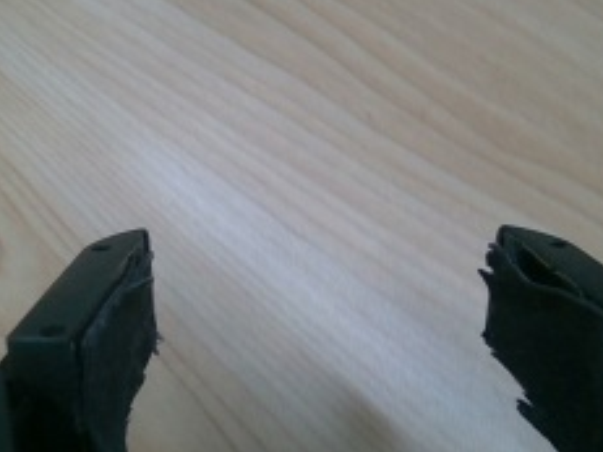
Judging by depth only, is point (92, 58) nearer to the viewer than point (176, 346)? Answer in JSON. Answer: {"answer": false}
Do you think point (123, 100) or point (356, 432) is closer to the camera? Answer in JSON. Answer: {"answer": "point (356, 432)"}
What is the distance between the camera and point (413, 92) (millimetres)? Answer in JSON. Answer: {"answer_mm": 184}
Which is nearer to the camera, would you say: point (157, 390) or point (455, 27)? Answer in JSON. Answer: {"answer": "point (157, 390)"}
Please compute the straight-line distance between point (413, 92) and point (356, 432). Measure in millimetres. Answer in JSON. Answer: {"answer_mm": 108}
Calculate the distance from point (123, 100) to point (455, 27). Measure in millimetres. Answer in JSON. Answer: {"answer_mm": 120}
